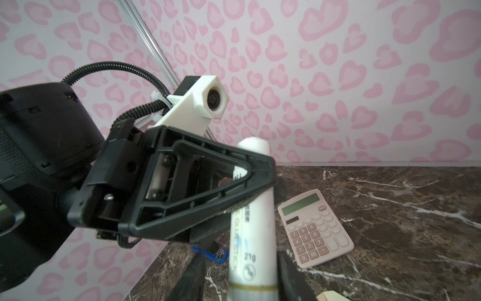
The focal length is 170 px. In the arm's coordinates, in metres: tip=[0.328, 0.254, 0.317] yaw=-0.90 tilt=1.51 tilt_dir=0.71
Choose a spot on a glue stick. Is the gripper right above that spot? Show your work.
Glue stick: at (251, 221)
Where the gripper would land: below the picture
Error right in the picture ≈ 0.015 m
Error up in the picture ≈ 0.003 m
Picture right, in the arm's axes = (cos(yaw), sin(yaw)) = (cos(-0.90), sin(-0.90)) = (0.622, -0.783)
Picture up, in the arm's axes = (-sin(yaw), cos(yaw)) = (0.783, 0.622)
Move = error right × picture right + error up × picture up = 0.015 × (0.622, -0.783) + 0.003 × (0.783, 0.622) = (0.012, -0.010) m
New position = tip + move = (0.328, 0.254) + (0.012, -0.010) = (0.340, 0.244) m
Length of the move = √(0.012² + (-0.010)²) = 0.016 m
Lined up (within 0.02 m)? 0.016 < 0.02, so yes
